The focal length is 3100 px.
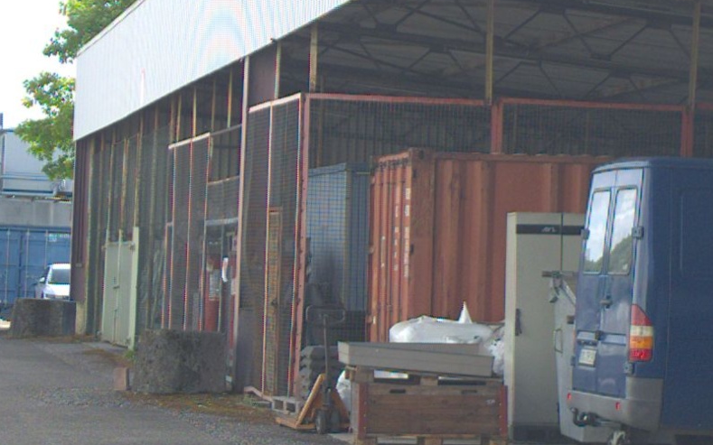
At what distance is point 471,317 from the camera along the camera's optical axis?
29.1 m

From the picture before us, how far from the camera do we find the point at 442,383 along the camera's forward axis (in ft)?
83.0

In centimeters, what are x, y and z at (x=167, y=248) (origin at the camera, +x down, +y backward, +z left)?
(43, -5132, 313)

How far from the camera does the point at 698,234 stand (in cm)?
2180

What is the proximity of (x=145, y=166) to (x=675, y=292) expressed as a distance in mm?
33696

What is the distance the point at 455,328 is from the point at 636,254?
5.49 meters

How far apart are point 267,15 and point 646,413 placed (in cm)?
1460

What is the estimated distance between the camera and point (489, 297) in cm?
2916

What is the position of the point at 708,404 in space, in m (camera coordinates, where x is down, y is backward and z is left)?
(1.27, -21.78, -2.46)

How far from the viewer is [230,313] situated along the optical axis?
41.6m

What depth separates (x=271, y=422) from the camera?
28789 millimetres

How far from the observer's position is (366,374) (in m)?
27.7

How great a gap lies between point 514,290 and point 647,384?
7.25 metres

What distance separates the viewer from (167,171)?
51522mm

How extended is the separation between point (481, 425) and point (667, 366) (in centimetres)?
352

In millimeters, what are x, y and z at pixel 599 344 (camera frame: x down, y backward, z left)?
(924, -23595, -1846)

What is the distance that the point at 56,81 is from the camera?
72.1m
